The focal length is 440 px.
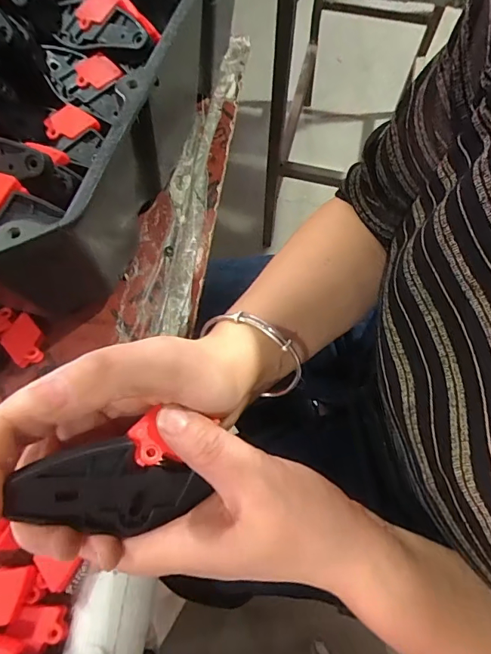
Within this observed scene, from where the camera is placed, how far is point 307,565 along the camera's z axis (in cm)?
19.4

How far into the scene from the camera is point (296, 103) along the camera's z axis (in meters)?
1.22

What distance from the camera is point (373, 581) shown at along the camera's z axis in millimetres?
199

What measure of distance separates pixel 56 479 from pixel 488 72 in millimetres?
254

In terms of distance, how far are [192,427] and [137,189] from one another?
0.870 feet

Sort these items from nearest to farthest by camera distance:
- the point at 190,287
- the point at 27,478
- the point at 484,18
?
1. the point at 27,478
2. the point at 484,18
3. the point at 190,287

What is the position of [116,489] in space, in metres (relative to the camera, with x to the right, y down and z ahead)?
(-0.057, 0.073, 0.196)

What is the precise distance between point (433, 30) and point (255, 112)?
538 mm

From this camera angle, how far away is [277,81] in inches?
29.06

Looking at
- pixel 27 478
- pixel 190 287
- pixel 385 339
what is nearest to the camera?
pixel 27 478

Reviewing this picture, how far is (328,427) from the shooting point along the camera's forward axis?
47.0cm

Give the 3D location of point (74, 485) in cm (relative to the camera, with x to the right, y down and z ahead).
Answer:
(-7.3, 6.8, 18.9)

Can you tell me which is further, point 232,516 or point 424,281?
point 424,281

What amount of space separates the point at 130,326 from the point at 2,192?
0.14 m

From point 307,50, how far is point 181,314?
3.846ft

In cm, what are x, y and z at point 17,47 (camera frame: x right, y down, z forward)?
(-19.8, -24.3, 38.3)

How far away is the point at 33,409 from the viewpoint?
0.16 meters

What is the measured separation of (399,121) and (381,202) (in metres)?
0.05

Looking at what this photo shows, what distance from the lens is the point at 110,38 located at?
0.37m

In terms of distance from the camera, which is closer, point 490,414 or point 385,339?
point 490,414

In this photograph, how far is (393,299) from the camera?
0.851ft

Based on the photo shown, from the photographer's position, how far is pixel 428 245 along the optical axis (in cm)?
23.0
